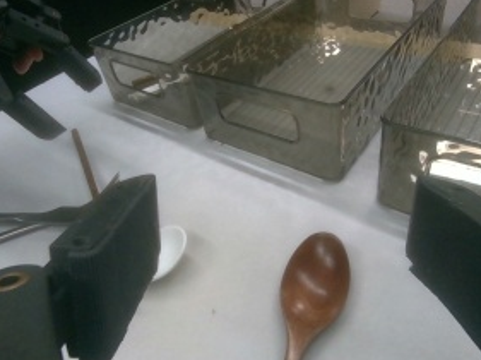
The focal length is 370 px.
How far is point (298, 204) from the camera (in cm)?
29.6
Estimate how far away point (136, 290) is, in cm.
8.2
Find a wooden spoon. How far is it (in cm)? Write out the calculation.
Pixel: (310, 294)
Endpoints: (281, 304), (344, 304)
Apparent size = 344 - 281 = 63 px
Physical size ≈ 3.7 cm
Distance from the camera = focal length * physical size / apparent size = 370 * 3.7 / 63 = 21.7 cm
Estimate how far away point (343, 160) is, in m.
0.29
